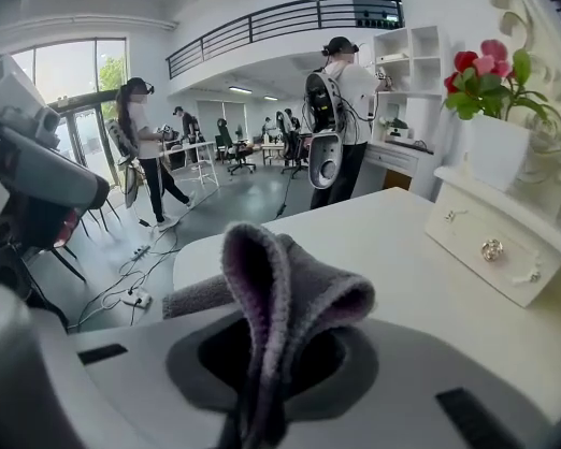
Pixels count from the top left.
### Where along the depth axis is the tabletop seen at (384, 240), counting from the camera? (in meters) Return JSON.
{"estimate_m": 0.18}

### How far from the camera would you say point (282, 177) is? (in meters) Return JSON.
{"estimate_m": 2.87}

### Which one is closer to the lens, point (400, 281) or point (214, 318), in this image? Return JSON.
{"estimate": "point (214, 318)"}

### is point (221, 112) closer than 2.1 m to the camera
Return JSON.
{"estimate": false}

